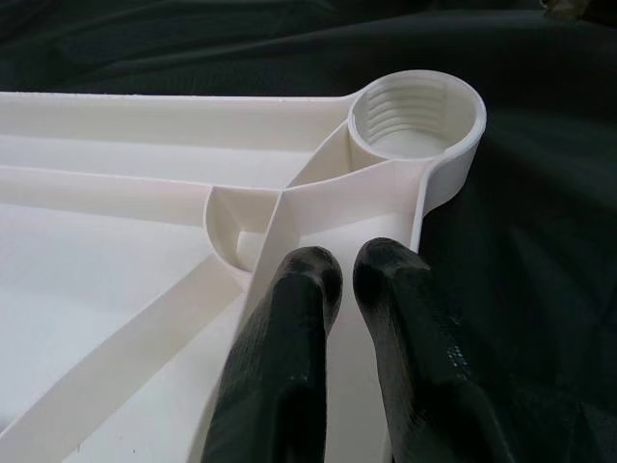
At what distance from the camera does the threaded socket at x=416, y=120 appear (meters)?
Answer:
0.162
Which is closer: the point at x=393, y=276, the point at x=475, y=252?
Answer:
point at x=393, y=276
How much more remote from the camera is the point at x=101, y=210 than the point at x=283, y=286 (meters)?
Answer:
0.114
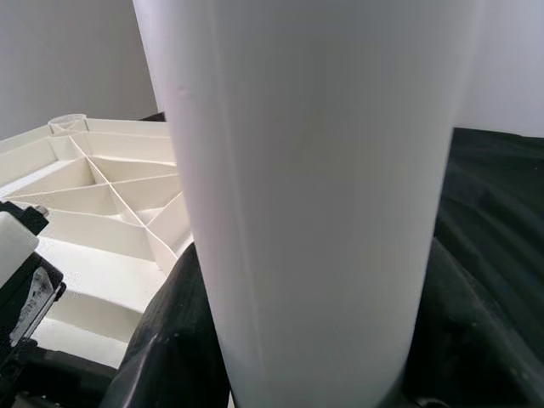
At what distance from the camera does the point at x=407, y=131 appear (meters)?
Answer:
0.048
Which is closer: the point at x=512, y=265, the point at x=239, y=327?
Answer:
point at x=239, y=327
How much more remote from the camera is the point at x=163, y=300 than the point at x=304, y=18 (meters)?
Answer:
0.021
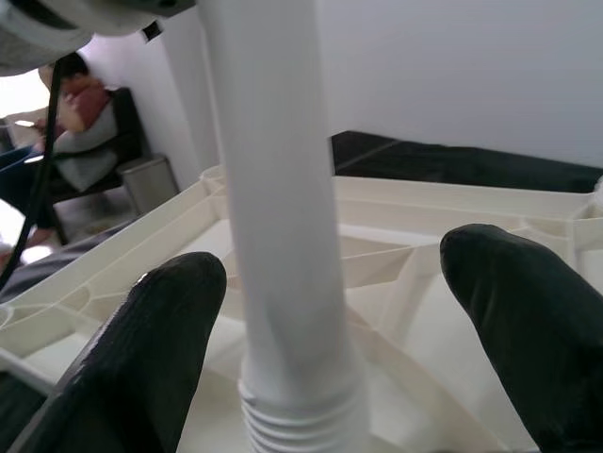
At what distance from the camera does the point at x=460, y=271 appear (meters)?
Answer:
0.091
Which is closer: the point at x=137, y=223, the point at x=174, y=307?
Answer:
point at x=174, y=307
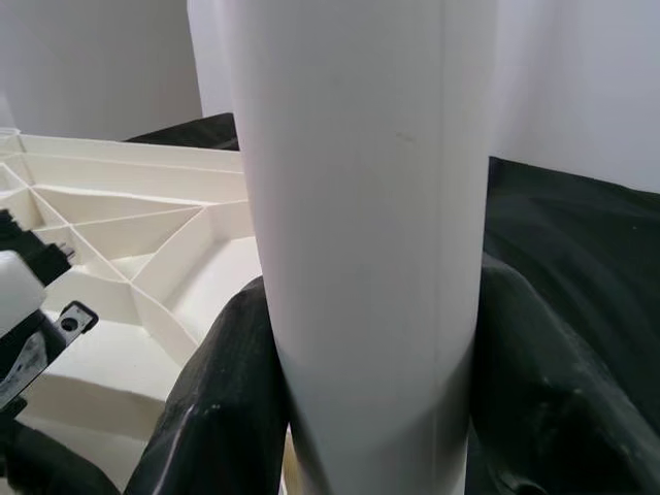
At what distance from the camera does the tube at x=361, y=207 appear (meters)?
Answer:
0.055
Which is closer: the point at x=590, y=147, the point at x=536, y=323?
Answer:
point at x=536, y=323
